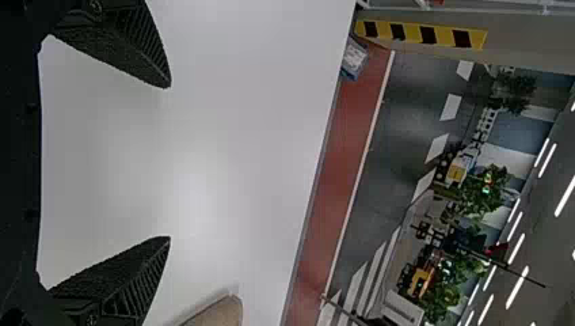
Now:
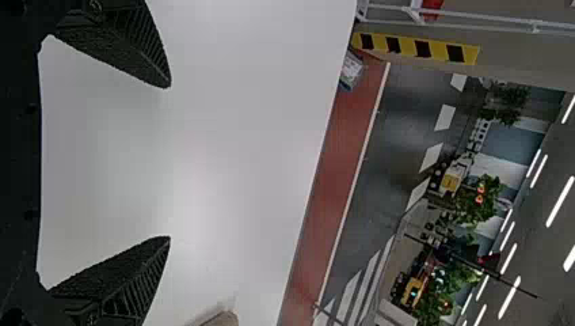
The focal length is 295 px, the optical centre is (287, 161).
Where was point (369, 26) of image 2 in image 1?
[373, 13]
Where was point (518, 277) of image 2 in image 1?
[526, 267]
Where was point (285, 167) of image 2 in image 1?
[288, 149]
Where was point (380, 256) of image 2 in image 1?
[386, 247]
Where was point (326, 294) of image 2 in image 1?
[332, 286]
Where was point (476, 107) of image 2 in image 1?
[483, 97]
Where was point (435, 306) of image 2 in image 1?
[442, 296]
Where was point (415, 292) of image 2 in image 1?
[422, 283]
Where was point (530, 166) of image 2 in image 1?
[539, 155]
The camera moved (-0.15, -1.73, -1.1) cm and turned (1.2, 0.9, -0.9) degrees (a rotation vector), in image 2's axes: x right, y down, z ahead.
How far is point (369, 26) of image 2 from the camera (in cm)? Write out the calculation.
In image 1: (373, 13)
Lens distortion: small
Without the rotation = (373, 13) rotated by (-1.2, -0.9, 0.9) degrees = (369, 23)
Shift in y = 23 - 26 = -3 px, too small to triangulate
Depth by eye ~ 197.2 cm
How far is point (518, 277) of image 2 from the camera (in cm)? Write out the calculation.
In image 1: (526, 267)
Lens distortion: small
Without the rotation = (526, 267) rotated by (-1.2, -0.9, 0.9) degrees = (519, 276)
Shift in x = 519 - 518 = 1 px, too small to triangulate
Depth by eye ~ 664.2 cm
